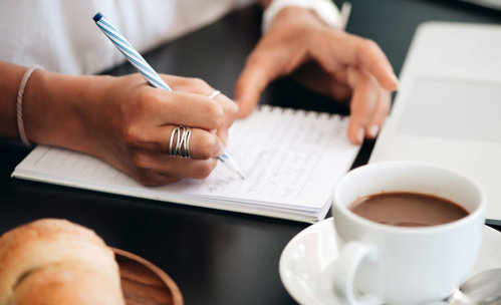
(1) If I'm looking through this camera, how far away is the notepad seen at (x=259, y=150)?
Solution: 611mm.
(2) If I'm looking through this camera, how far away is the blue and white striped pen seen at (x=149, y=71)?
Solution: 545mm.
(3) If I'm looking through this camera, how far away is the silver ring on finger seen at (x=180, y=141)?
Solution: 539mm.
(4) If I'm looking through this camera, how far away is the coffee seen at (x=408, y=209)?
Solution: 463mm.
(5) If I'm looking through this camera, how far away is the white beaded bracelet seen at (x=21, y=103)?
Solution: 615mm.
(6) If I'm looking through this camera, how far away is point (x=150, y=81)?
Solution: 550mm.
